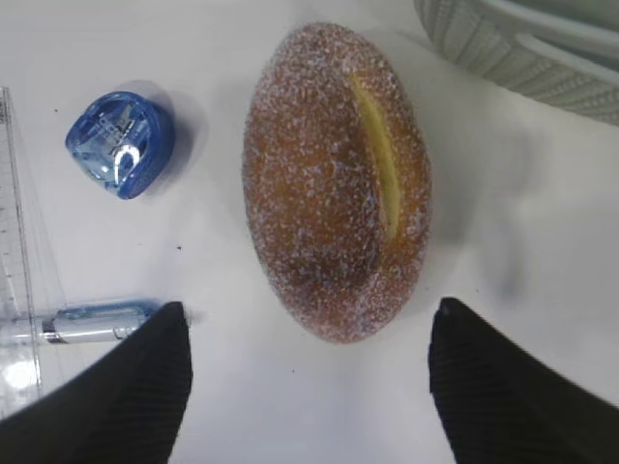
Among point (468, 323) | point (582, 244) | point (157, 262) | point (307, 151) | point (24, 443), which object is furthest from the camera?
point (157, 262)

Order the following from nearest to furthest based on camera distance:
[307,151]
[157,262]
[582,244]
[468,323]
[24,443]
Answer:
[24,443]
[468,323]
[307,151]
[582,244]
[157,262]

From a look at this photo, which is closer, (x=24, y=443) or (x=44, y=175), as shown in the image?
(x=24, y=443)

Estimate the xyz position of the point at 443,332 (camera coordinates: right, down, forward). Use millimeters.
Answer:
(30, 27, 108)

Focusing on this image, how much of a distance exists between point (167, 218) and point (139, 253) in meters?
0.020

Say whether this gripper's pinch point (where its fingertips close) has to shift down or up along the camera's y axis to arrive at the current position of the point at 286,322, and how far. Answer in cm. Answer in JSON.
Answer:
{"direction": "down", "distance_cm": 2.1}

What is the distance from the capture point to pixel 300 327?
203 mm

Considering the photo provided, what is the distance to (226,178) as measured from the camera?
20.6 centimetres

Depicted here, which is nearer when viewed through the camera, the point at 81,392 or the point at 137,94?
the point at 81,392

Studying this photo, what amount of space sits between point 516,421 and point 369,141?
0.289 ft

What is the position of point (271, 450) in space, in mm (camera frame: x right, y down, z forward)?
(-17, 102, 205)

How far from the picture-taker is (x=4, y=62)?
21.8 centimetres

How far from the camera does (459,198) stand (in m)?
0.195

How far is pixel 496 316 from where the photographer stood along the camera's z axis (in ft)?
0.634

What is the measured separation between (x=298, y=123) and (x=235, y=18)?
90mm

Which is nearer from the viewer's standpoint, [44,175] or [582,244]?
[582,244]

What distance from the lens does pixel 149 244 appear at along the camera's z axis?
0.690ft

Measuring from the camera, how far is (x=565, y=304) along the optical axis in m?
0.190

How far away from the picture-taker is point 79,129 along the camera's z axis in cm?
19.6

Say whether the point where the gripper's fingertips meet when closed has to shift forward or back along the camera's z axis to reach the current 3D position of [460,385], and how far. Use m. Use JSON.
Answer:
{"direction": "back", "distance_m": 0.022}

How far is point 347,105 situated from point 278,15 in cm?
8.2

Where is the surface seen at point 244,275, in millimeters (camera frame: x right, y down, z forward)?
(-29, 27, 205)

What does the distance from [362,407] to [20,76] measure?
210mm

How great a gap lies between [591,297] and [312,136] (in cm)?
13.3

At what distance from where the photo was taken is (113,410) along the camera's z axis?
0.253ft

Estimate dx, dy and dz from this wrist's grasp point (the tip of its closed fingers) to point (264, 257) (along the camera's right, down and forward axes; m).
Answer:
(-0.014, -0.011, 0.030)

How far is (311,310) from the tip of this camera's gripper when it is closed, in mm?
32
